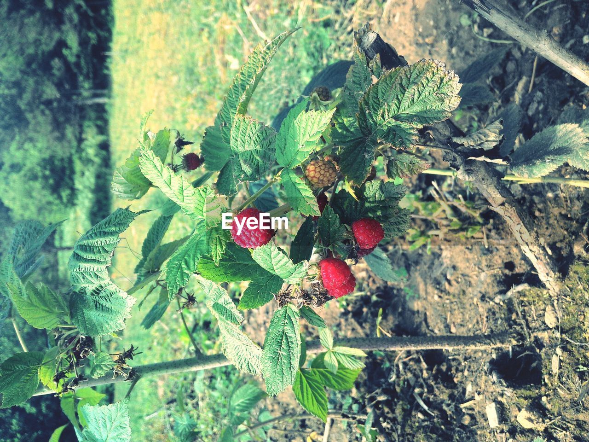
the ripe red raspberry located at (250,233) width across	1.6cm
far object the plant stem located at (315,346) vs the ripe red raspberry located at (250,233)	the plant stem
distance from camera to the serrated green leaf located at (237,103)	25.6cm
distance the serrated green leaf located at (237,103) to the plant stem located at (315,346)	14.5cm
